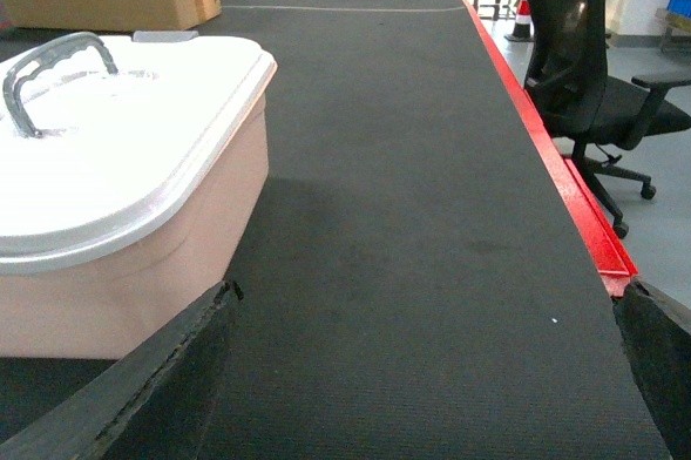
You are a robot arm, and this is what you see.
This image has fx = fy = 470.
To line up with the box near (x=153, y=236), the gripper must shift left.
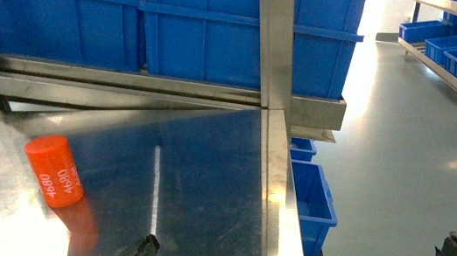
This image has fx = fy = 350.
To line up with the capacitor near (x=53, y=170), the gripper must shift left.
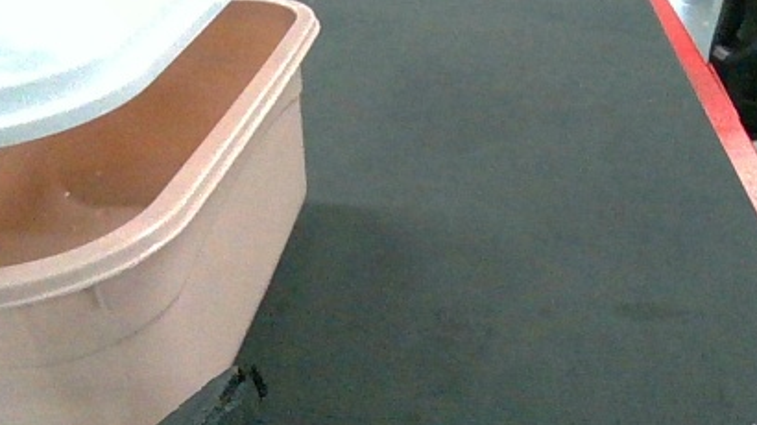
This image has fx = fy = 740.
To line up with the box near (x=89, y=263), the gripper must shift left.
